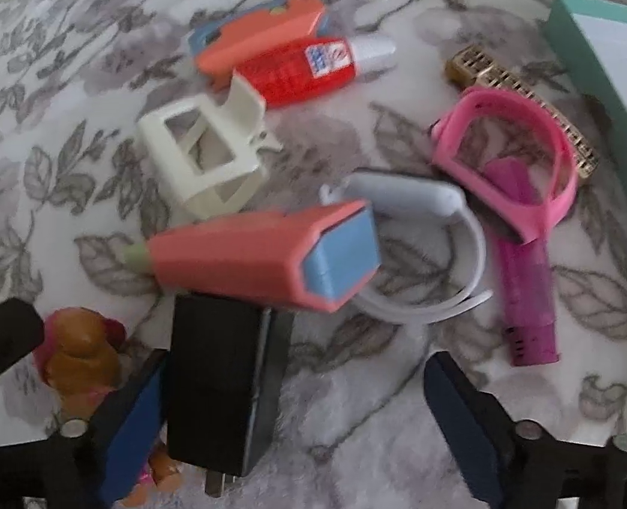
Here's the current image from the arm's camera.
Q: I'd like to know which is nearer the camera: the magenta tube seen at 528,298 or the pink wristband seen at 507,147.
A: The magenta tube is nearer the lens.
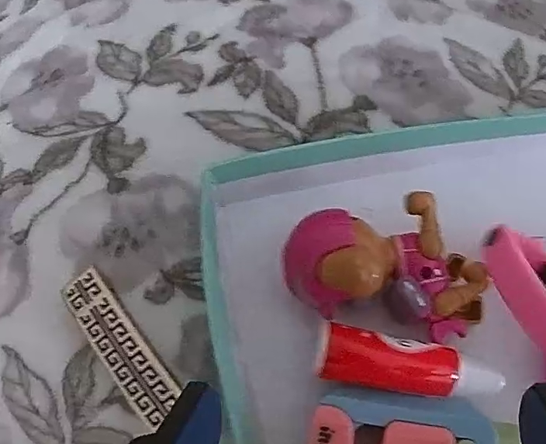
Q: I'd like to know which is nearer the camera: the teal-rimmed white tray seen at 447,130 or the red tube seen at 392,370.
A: The red tube is nearer the lens.
